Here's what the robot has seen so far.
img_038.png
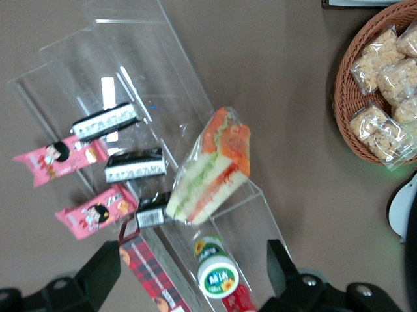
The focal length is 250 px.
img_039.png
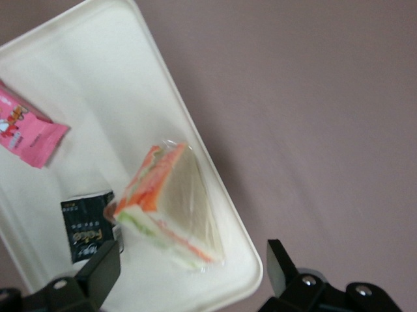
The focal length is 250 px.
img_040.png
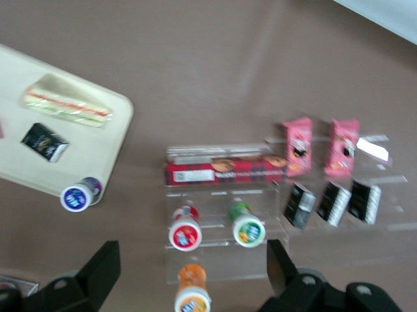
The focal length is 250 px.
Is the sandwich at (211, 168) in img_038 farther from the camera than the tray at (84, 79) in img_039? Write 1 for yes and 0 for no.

0

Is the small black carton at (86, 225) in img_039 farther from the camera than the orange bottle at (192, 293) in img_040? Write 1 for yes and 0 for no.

0

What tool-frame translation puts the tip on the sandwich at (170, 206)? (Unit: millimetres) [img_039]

23 millimetres to the left / 6 millimetres up / 49 millimetres forward.

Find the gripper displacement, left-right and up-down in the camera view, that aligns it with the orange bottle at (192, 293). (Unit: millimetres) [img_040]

21 millimetres to the left / 188 millimetres down.

